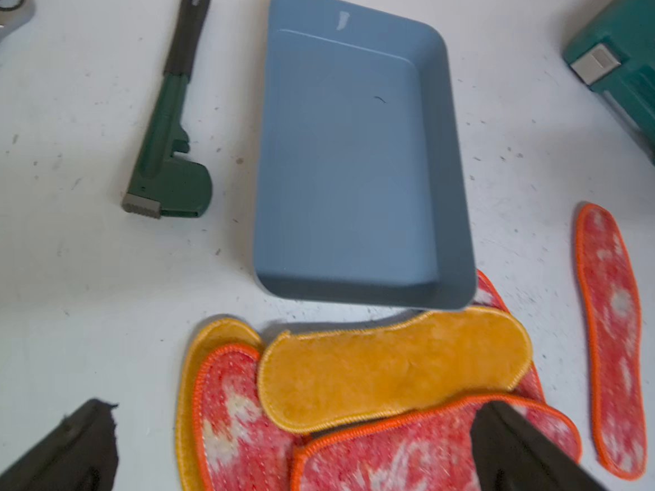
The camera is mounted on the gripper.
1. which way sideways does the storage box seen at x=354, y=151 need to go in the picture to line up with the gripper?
left
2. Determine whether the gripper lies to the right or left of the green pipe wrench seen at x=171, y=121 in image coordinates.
right
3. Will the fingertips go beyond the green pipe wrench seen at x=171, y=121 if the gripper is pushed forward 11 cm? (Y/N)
N
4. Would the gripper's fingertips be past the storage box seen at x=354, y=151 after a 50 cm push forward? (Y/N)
Y
